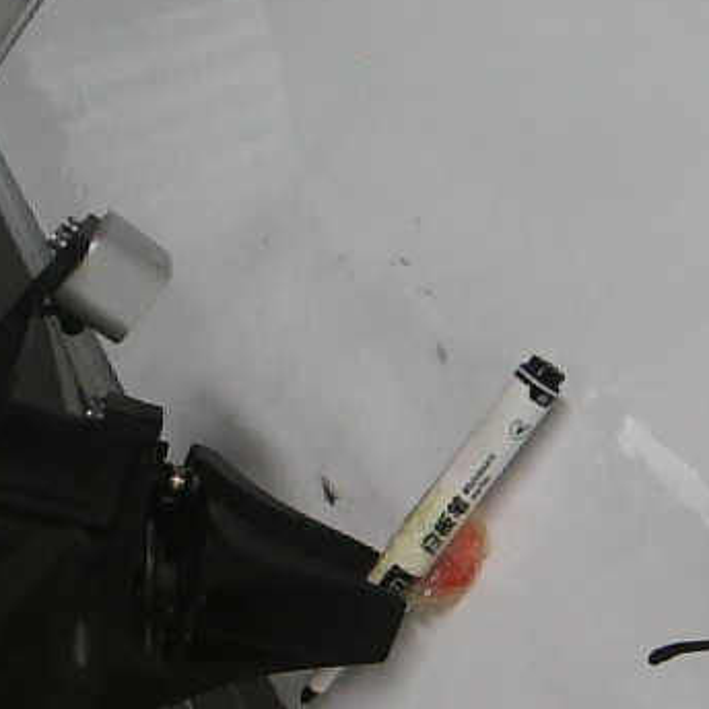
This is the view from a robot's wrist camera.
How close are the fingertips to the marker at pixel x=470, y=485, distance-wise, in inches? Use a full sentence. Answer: From the end effector fingertips to the marker at pixel x=470, y=485 it is 7.7 in.
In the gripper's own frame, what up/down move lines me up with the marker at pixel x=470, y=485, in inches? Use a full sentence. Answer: The gripper's vertical error to the marker at pixel x=470, y=485, expressed in its own frame, is 3.4 in down.
